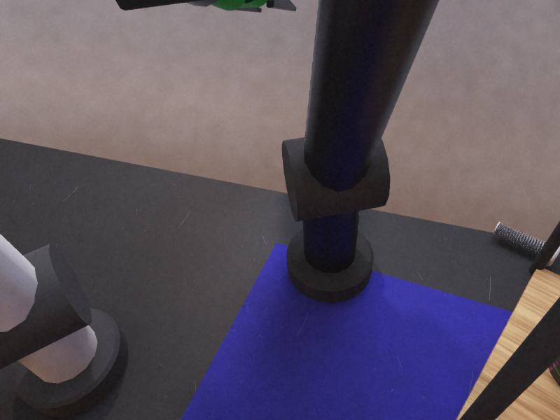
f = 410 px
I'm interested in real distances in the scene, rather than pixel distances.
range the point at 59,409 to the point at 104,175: 41.2 cm
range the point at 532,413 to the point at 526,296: 14.0 cm
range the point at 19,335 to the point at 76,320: 4.5 cm
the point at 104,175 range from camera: 72.5 cm
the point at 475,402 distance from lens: 25.1 cm
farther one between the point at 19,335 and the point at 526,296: The point at 526,296
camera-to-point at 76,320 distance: 37.4 cm
